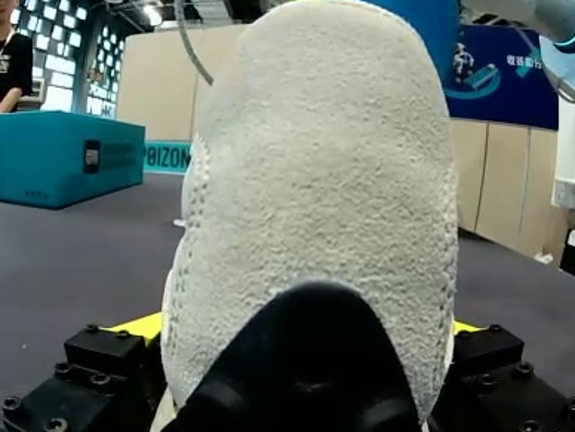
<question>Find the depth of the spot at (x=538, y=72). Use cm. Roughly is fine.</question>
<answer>128cm.</answer>
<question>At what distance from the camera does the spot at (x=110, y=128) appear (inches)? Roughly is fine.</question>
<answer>20in.</answer>
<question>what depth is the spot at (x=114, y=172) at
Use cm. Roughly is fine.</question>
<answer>55cm.</answer>
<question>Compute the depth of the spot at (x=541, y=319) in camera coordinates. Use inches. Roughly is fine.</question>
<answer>6in.</answer>
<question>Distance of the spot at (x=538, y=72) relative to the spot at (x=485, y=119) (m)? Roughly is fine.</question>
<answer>0.50m.</answer>
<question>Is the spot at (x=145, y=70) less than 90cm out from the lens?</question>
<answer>No.</answer>
